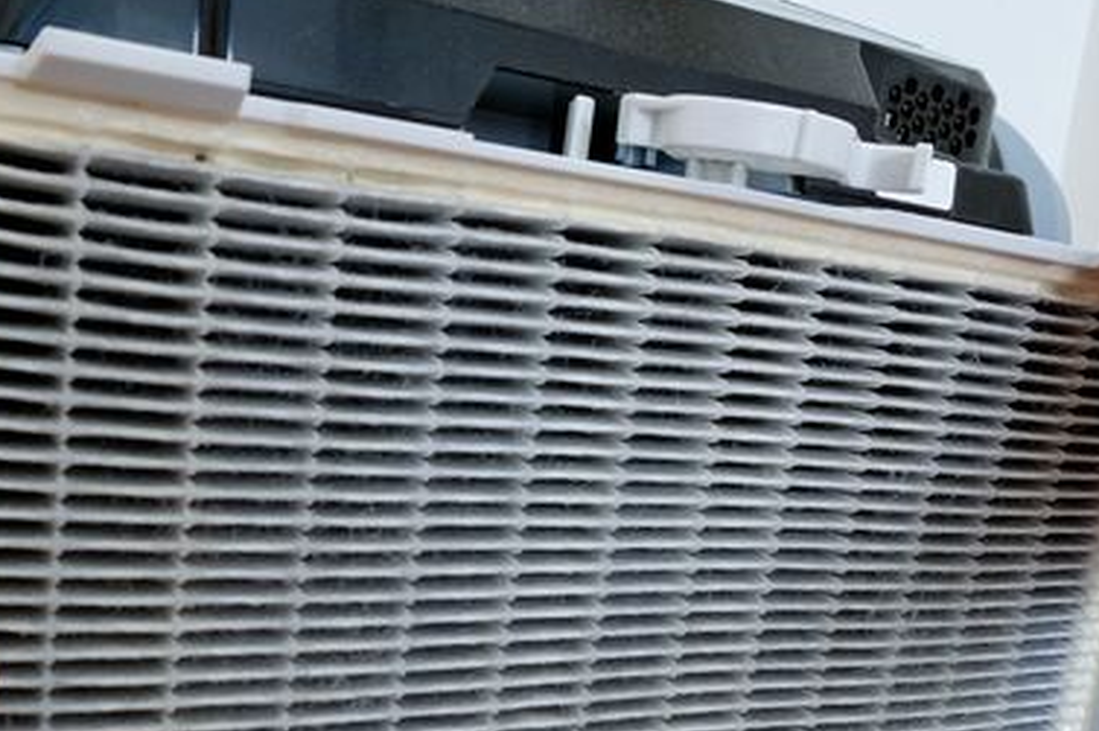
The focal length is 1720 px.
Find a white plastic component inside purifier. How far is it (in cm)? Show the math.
Position in the image: (779, 147)
Endpoints: (619, 115), (951, 179)
Apparent span = √((951 − 619)² + (179 − 115)²) = 338 px
True span ≈ 9.5 cm
Depth = focal length × true span ÷ apparent span = 1720 × 9.5 ÷ 338 = 48.3 cm
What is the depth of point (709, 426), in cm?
47.2
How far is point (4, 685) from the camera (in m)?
0.401
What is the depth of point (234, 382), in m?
0.407
